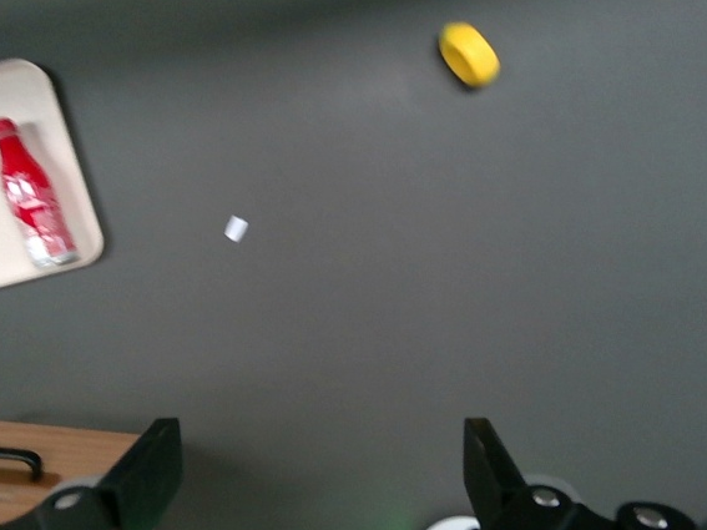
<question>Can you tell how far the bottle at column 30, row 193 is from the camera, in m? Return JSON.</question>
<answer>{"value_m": 0.597}</answer>
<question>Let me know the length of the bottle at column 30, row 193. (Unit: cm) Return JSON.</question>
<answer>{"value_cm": 19.2}</answer>
